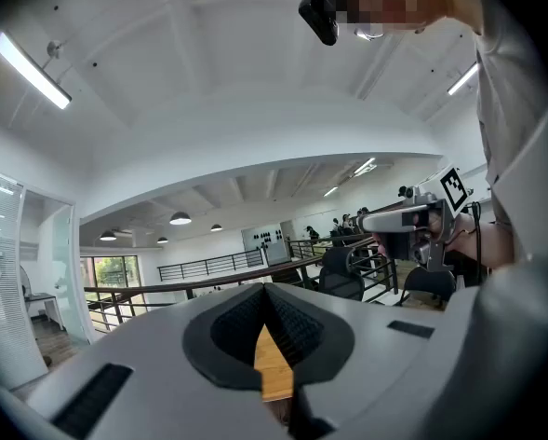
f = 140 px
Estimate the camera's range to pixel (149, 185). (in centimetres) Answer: ~131.4 centimetres
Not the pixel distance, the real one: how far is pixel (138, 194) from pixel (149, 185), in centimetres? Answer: ~19.8 centimetres
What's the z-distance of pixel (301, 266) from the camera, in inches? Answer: ~56.1 inches
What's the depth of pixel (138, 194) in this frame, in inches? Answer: ~50.3 inches
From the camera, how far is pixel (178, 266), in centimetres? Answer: ~638.8 centimetres
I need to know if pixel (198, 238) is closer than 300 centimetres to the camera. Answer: no
